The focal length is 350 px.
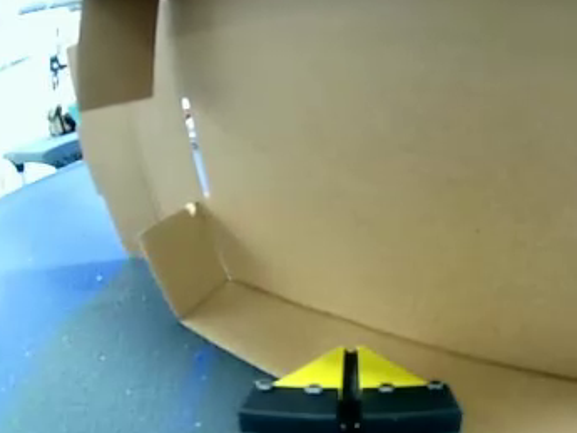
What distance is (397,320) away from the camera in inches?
4.43

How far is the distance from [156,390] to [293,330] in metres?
0.061

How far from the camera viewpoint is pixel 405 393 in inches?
2.94

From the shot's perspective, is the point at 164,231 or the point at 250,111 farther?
the point at 164,231

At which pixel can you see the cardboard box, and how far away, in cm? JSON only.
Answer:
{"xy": [457, 119], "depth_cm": 7.2}

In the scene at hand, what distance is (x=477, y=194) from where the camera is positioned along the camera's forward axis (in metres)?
0.078

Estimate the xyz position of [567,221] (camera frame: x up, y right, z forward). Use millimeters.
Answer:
(-1, 66, 65)

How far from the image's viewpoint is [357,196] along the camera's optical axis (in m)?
0.102

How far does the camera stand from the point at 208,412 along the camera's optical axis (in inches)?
4.18

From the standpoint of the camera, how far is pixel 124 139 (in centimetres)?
17.5

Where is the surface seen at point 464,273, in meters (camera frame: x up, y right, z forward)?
(-0.017, 0.051, 0.092)

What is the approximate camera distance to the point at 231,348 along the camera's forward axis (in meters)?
0.133

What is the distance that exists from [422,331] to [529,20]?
9.8 centimetres

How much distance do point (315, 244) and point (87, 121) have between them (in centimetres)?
15.6

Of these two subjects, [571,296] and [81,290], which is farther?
[81,290]

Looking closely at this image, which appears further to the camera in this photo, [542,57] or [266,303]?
[266,303]

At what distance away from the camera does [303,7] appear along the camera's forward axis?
3.29 inches

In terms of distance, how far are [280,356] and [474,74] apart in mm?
111
